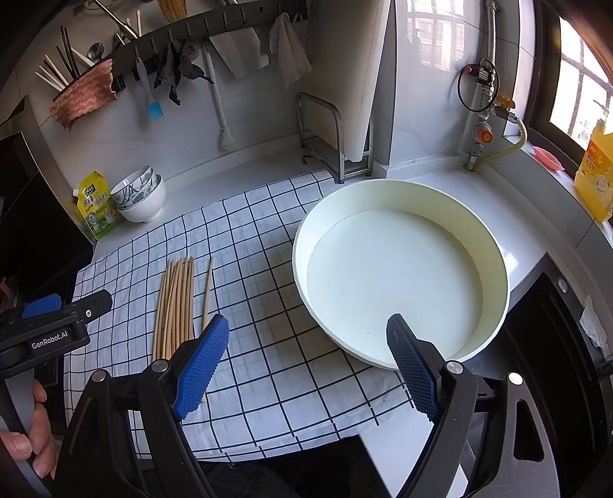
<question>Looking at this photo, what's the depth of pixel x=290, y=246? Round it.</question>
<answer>38 cm.</answer>
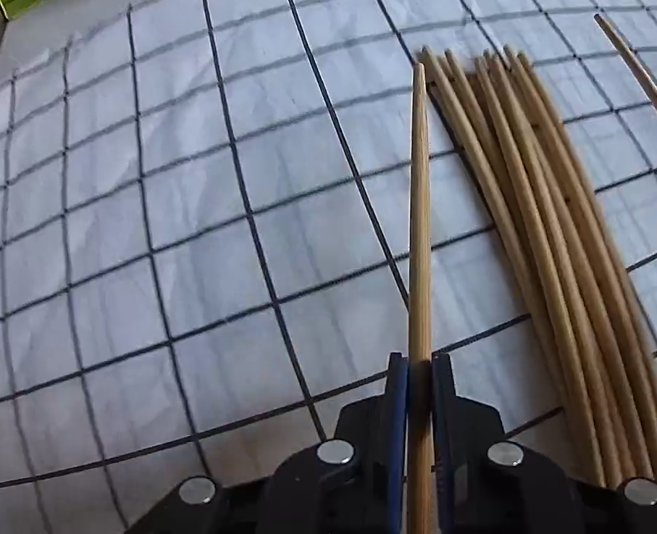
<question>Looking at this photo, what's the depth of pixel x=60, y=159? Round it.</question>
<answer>20 cm.</answer>
